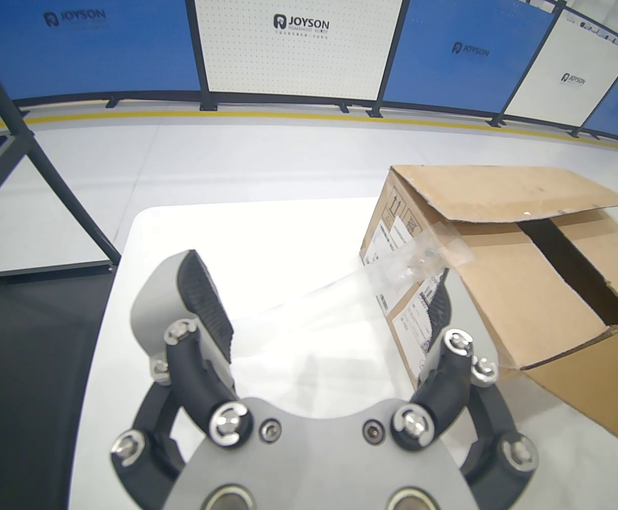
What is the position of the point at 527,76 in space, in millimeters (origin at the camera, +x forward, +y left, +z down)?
(2161, -2171, -1788)

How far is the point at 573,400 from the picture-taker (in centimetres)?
13.2

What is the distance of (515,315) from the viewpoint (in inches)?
6.92

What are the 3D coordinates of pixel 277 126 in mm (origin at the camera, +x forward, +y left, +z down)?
(1990, 252, -1040)

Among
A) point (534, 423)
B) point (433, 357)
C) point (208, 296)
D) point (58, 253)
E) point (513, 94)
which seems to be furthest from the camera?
point (513, 94)

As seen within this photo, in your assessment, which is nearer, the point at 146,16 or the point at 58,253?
the point at 58,253

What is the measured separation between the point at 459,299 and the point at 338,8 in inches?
94.76

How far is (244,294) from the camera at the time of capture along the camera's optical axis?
0.350 m

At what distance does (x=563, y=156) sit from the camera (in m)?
2.329

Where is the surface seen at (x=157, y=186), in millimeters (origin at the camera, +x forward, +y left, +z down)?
(1408, 862, -389)

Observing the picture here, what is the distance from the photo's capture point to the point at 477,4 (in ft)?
5.580

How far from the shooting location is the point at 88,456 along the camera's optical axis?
22.3 cm

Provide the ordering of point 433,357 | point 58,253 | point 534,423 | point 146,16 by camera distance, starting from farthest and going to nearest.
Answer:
1. point 146,16
2. point 58,253
3. point 534,423
4. point 433,357

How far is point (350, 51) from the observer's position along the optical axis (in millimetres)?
1929

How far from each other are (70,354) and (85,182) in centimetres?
131.2

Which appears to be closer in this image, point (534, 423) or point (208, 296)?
point (208, 296)

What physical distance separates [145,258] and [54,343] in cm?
36.6

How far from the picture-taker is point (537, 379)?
14.4 centimetres

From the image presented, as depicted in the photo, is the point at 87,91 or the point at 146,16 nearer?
the point at 146,16

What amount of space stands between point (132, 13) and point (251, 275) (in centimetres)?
219.8

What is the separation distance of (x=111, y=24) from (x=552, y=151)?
13.164 feet

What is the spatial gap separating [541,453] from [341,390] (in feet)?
0.860

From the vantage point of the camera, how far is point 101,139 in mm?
1637
